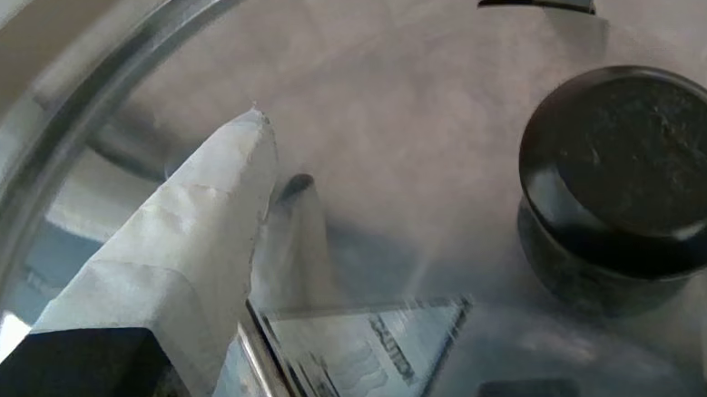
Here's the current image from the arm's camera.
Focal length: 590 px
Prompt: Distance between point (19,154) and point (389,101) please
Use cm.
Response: 9.1cm

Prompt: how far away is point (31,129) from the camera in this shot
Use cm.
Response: 15.8cm

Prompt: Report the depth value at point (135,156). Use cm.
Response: 15.2cm

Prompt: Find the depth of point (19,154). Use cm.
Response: 15.6cm

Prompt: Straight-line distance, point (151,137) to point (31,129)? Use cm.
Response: 3.0cm

